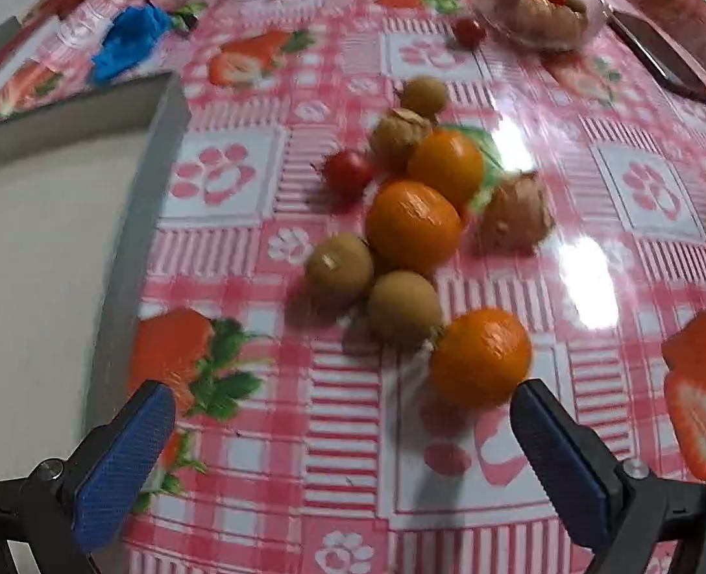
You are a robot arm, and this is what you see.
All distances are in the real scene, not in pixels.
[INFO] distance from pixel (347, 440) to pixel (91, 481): 8.9 centimetres.
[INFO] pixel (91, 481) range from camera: 6.2 centimetres.
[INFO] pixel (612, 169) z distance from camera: 19.1 centimetres.
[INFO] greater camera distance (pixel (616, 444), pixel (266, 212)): Pixel (266, 212).
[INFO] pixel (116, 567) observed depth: 10.1 centimetres.
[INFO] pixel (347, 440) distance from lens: 13.3 centimetres.
